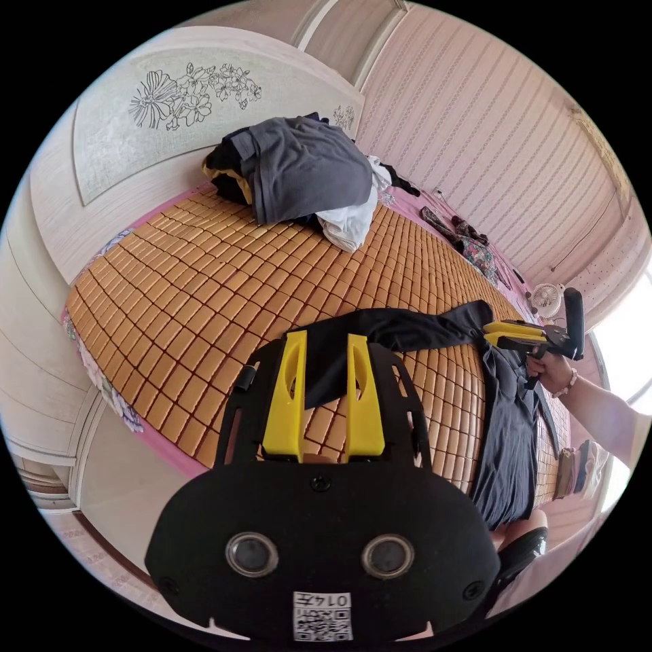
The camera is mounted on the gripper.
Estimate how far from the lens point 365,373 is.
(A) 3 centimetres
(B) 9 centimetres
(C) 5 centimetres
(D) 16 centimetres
(B) 9 centimetres
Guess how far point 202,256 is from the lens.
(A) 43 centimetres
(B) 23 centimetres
(B) 23 centimetres
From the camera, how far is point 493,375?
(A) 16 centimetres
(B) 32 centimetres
(B) 32 centimetres
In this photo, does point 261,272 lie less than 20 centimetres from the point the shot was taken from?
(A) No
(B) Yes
(A) No
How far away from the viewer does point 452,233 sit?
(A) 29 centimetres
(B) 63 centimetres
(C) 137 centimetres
(B) 63 centimetres
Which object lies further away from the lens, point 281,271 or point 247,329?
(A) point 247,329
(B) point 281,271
(B) point 281,271
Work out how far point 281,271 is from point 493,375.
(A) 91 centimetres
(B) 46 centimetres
(B) 46 centimetres
